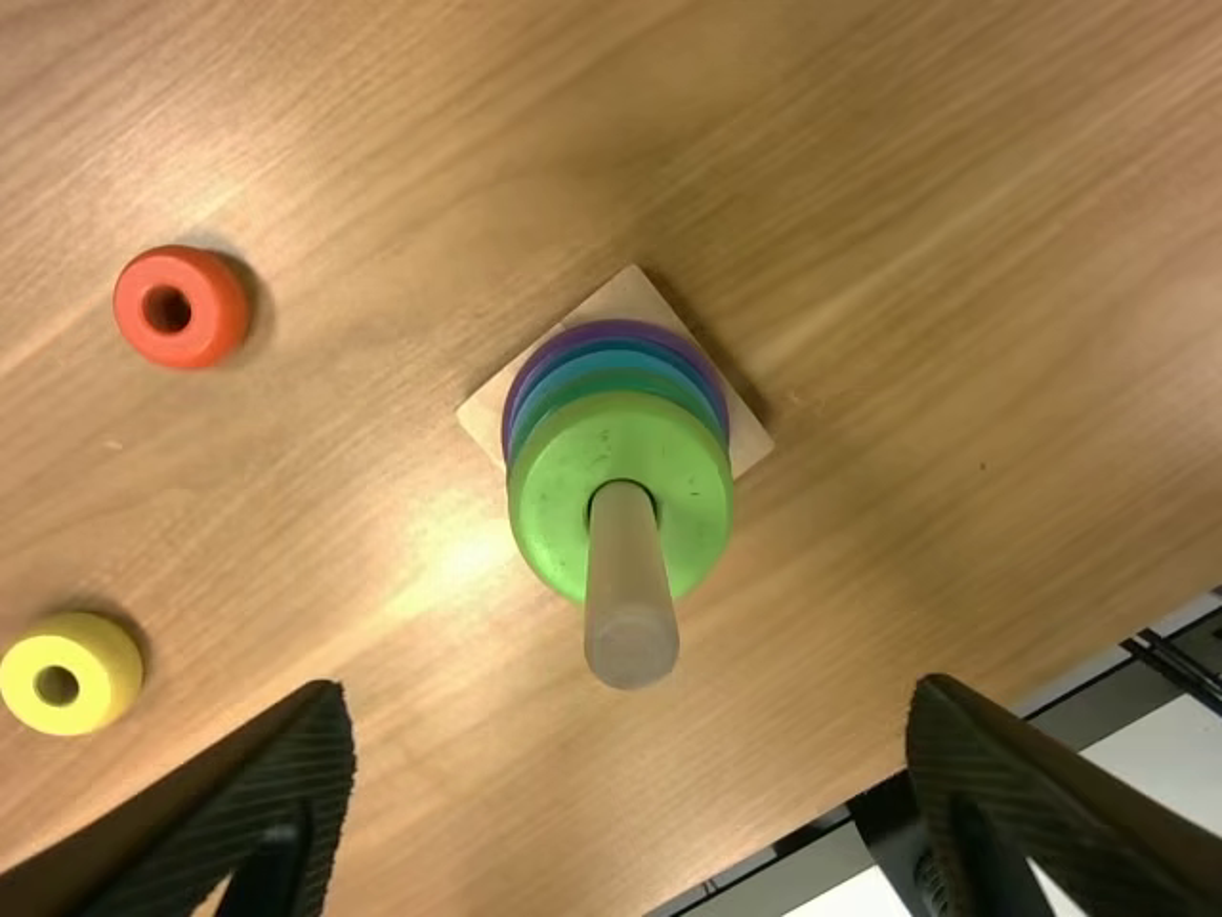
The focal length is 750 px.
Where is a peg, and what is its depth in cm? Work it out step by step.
Location: (631, 595)
Edge pixels: (587, 585), (667, 585)
Size in pixels = 667 - 587 = 80 px
True size ≈ 1.3 cm
Distance = focal length * true size / size in pixels = 750 * 1.3 / 80 = 12.2 cm
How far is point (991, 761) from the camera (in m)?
0.067
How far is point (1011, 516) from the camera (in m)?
0.298
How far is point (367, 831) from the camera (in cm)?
32.3
